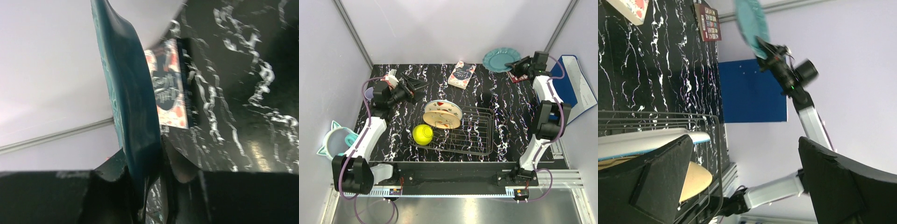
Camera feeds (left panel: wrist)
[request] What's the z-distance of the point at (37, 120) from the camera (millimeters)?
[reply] 675 millimetres
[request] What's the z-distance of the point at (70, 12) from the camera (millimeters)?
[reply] 295 millimetres
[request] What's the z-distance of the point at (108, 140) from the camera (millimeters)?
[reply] 1004 millimetres
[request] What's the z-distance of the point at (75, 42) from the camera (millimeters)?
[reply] 365 millimetres
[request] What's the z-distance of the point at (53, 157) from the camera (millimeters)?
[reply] 879 millimetres
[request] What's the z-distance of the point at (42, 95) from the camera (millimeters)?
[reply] 516 millimetres
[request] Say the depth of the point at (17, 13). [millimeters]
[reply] 265 millimetres
